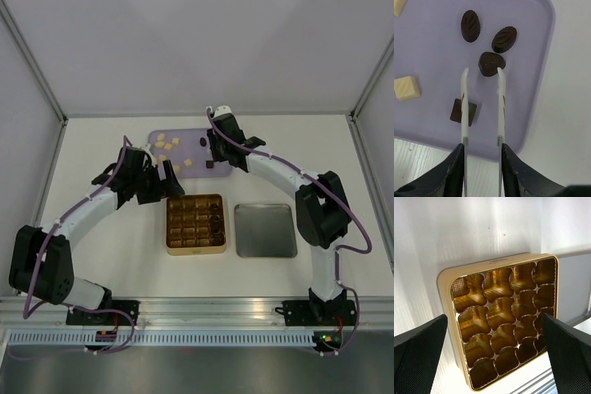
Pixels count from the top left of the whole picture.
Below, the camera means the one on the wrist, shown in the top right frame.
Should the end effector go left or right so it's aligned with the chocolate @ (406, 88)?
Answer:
left
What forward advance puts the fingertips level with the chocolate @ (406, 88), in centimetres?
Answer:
10.9
